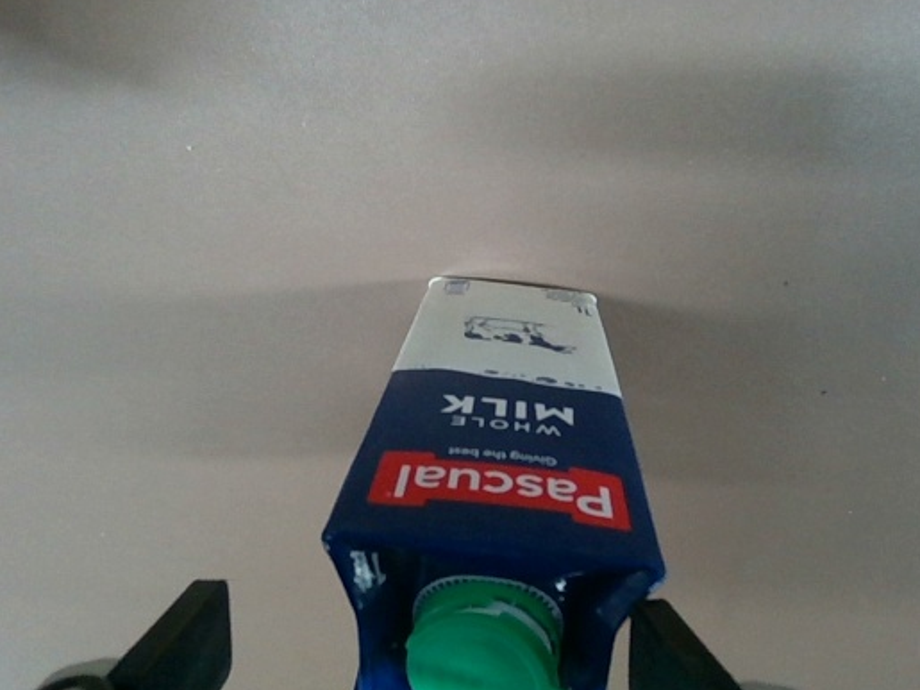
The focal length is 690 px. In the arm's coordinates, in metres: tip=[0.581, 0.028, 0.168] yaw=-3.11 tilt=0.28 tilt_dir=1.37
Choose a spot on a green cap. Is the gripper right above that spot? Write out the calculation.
Green cap: at (485, 637)
Where the gripper would land: (433, 625)
Offset right in the image ≈ 0.014 m
Offset up in the image ≈ 0.025 m
Image right, in the arm's axes = (cos(yaw), sin(yaw)) = (cos(-3.11), sin(-3.11)) = (-1.000, -0.032)
Image up, in the arm's axes = (-sin(yaw), cos(yaw)) = (0.032, -1.000)
Move = offset right · image right + offset up · image up = 0.014 · (-1.000, -0.032) + 0.025 · (0.032, -1.000) = (-0.013, -0.025) m
New position = tip + move = (0.581, 0.028) + (-0.013, -0.025) = (0.568, 0.003) m
Length of the move = √((-0.013)² + (-0.025)²) = 0.028 m
Lined up (within 0.02 m)? 0.028 ≥ 0.02, so no
